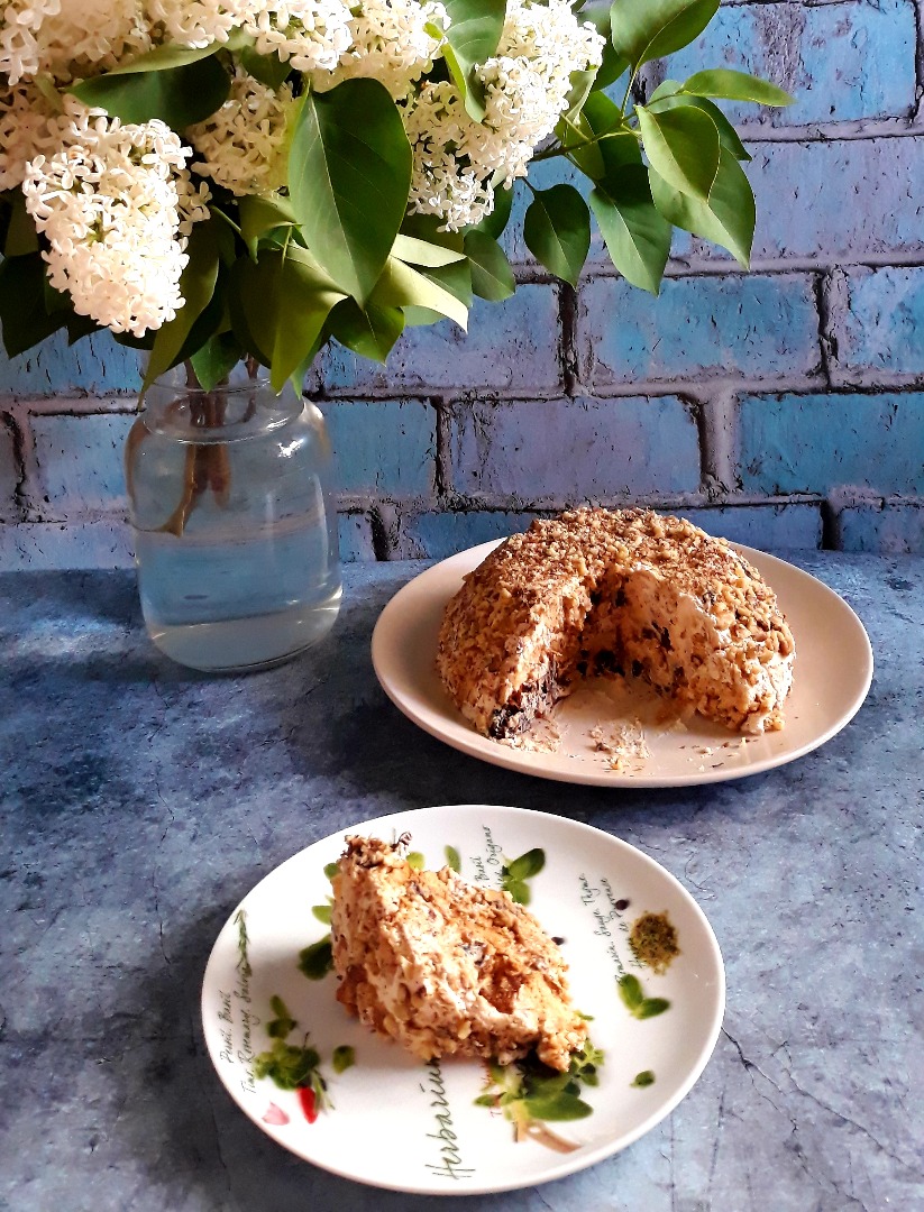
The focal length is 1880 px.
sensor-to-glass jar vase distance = 951 mm
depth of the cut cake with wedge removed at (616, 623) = 969 mm
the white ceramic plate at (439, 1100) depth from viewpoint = 728 mm
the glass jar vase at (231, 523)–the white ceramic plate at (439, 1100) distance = 340 mm
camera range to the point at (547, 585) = 943 mm
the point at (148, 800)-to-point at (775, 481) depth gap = 217 mm
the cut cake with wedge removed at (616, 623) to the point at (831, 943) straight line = 231 mm
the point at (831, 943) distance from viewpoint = 798 mm
